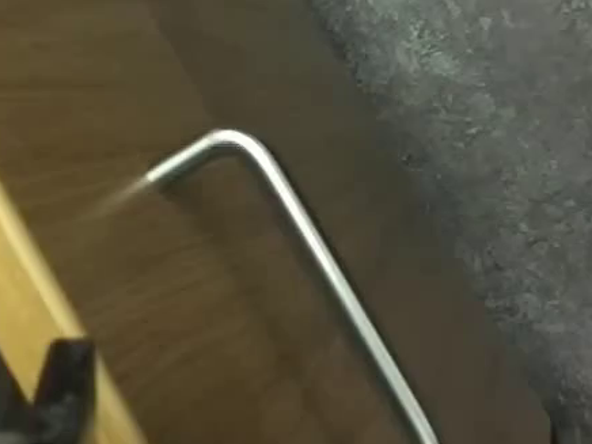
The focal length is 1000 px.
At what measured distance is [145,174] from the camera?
249 millimetres

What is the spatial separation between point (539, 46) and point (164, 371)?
31.17 inches

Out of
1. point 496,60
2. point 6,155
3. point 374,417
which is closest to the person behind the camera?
point 6,155

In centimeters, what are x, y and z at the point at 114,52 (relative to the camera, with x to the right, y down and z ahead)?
(-5.1, -4.7, 27.4)

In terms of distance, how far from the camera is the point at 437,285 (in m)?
0.725

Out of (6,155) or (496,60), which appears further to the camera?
(496,60)

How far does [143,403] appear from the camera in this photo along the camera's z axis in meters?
0.191

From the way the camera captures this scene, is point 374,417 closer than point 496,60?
Yes

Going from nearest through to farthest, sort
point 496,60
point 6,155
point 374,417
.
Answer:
point 6,155, point 374,417, point 496,60

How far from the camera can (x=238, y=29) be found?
23.68 inches

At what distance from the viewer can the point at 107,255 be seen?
0.210 metres

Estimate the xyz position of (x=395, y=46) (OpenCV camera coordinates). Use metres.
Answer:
(0.091, -0.165, 0.964)

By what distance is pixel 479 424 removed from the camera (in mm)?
618

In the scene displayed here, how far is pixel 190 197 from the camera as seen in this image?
26.7 cm

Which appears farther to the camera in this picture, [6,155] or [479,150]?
[479,150]

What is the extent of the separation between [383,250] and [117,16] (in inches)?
14.26

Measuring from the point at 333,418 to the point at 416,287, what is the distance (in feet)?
1.283

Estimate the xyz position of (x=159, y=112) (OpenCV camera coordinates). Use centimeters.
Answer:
(-3.9, -3.1, 28.1)

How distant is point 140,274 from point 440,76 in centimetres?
77.1

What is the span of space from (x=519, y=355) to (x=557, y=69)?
0.263 m

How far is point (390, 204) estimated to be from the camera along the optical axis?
72.6 cm

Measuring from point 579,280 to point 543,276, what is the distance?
30 mm

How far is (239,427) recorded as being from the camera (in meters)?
0.222
